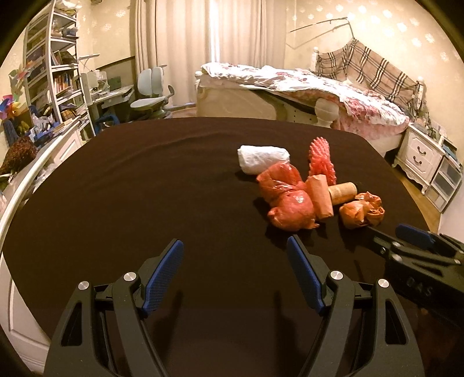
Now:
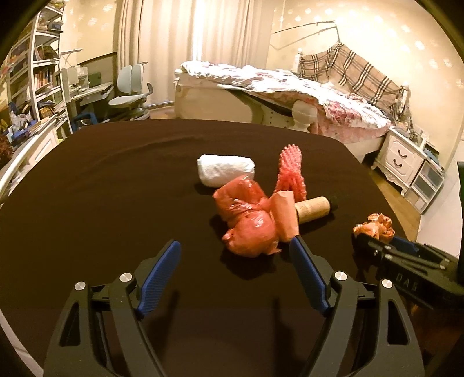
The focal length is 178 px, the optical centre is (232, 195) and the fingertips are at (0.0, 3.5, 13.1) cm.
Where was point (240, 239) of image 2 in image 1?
[284, 214]
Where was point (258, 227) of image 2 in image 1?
[299, 203]
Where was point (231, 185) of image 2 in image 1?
[273, 168]
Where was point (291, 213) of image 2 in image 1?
[325, 194]
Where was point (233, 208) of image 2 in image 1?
[276, 188]
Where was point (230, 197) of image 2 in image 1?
[273, 179]
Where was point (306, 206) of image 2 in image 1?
[336, 189]
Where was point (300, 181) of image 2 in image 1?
[330, 168]
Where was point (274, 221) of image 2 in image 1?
[311, 201]
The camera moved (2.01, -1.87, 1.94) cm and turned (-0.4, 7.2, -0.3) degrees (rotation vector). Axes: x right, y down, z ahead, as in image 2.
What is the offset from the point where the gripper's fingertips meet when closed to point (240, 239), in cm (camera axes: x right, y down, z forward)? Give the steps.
Match in image 1: (284, 214)
Lens distortion: small
Corrected for the turn = (284, 214) rotated by (0.4, -7.2, 0.3) degrees = (260, 212)
Parallax in y = 212 - 239 = -27 px
Pixels from centre = 212 - 195 = 17 px
Depth = (focal length × move down - pixels from centre × move ahead) / parallax = (178 × (-1.87) - 17 × 1.94) / (-27) = (-332.86 - 32.98) / (-27) = -365.84 / (-27) = 13.5 cm
Right of the camera = (x - centre x) × depth / focal length = (240 - 232) × 13.5 / 178 = 0.6 cm
Down from the camera = (y - centre y) × depth / focal length = (239 - 195) × 13.5 / 178 = 3.3 cm
From the fingertips = (right, down, depth) - fingertips = (0.6, 3.3, 13.5) - (0.0, 3.5, 13.1) = (0.6, -0.2, 0.4) cm
If I closed now, would that point be between the fingertips? maybe
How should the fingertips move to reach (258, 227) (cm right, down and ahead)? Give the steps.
Match in image 1: (299, 203)
Lens distortion: small
Corrected for the turn = (299, 203) rotated by (0.4, -7.2, 0.3) degrees = (274, 202)
Parallax in y = 202 - 227 = -25 px
Pixels from centre = 202 - 195 = 7 px
Depth = (focal length × move down - pixels from centre × move ahead) / parallax = (178 × (-1.87) - 7 × 1.94) / (-25) = (-332.86 - 13.58) / (-25) = -346.44 / (-25) = 13.9 cm
Right of the camera = (x - centre x) × depth / focal length = (258 - 232) × 13.9 / 178 = 2.0 cm
Down from the camera = (y - centre y) × depth / focal length = (227 - 195) × 13.9 / 178 = 2.5 cm
From the fingertips = (right, down, depth) - fingertips = (2.0, 2.5, 13.9) - (0.0, 3.5, 13.1) = (2.0, -1.0, 0.8) cm
If I closed now, would that point be between the fingertips? maybe
